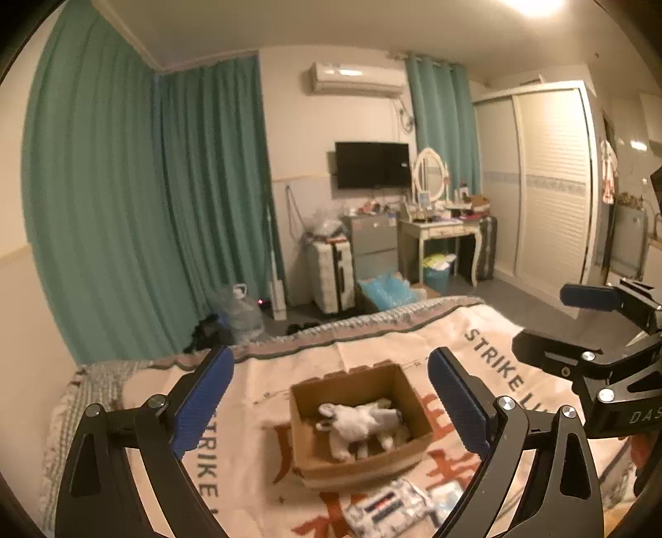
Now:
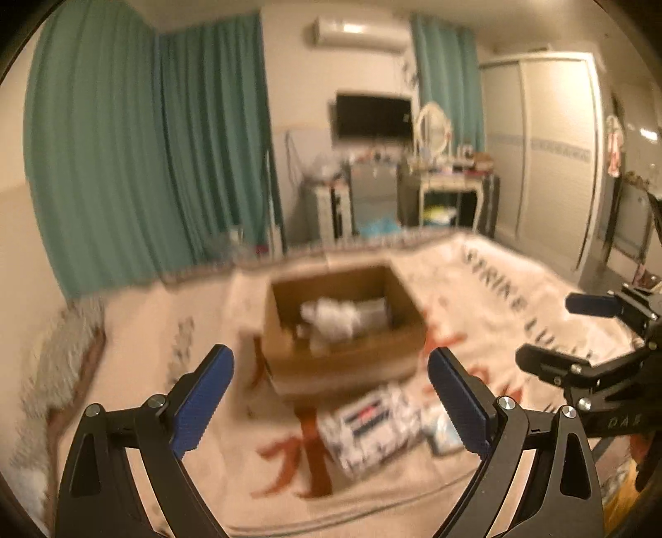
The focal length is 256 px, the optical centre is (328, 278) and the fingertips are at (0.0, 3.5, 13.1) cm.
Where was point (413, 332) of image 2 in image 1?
[420, 441]
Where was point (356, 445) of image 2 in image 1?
[375, 528]
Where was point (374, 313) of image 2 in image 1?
[386, 414]
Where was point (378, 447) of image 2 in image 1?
[392, 528]
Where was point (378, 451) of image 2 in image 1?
[392, 531]
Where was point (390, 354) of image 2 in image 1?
[400, 455]
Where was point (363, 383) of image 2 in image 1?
[378, 476]
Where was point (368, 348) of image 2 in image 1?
[381, 456]
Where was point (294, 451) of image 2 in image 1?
[323, 528]
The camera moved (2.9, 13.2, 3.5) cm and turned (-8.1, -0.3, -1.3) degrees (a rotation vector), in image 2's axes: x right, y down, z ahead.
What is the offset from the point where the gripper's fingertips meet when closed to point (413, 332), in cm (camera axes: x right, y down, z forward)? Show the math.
Same point in image 1: (420, 441)
Lens distortion: too large to triangulate
Depth by eye ≈ 29.6 cm
Right of the camera ≈ 10.4 cm
Down from the camera ≈ 6.7 cm
Offset = (right, down, depth) - fingertips = (10.4, 6.7, 29.6) - (0.0, 3.5, 13.1) = (10.4, 3.2, 16.5) cm
Between the fingers? no
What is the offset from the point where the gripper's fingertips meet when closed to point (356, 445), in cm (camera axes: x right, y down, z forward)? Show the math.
Same point in image 1: (375, 528)
Lens distortion: too large to triangulate
Depth by eye ≈ 22.6 cm
Right of the camera ≈ 3.0 cm
Down from the camera ≈ 17.5 cm
Offset = (right, down, depth) - fingertips = (3.0, 17.5, 22.6) - (0.0, 3.5, 13.1) = (3.0, 14.0, 9.5) cm
Between the fingers? no
